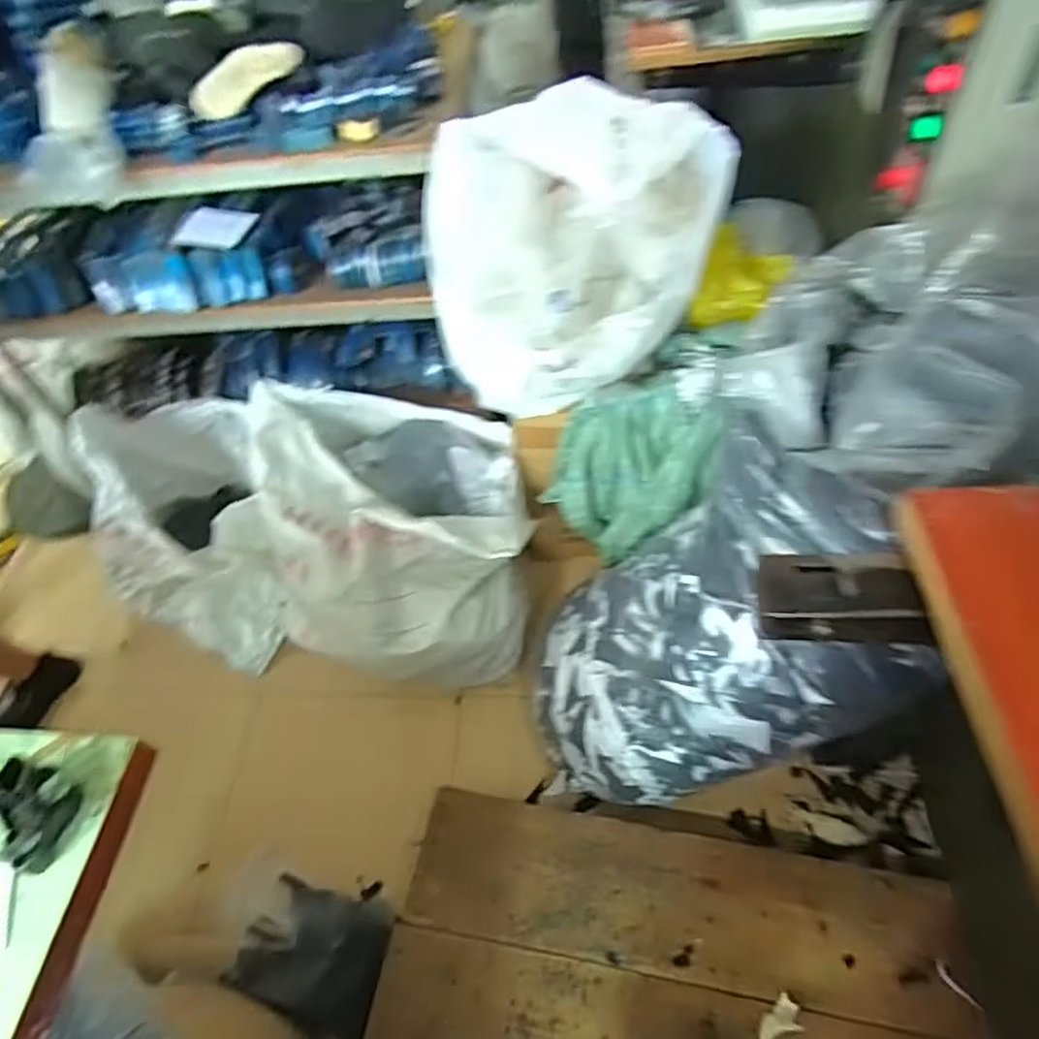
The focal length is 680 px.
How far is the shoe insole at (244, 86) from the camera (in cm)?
113.2
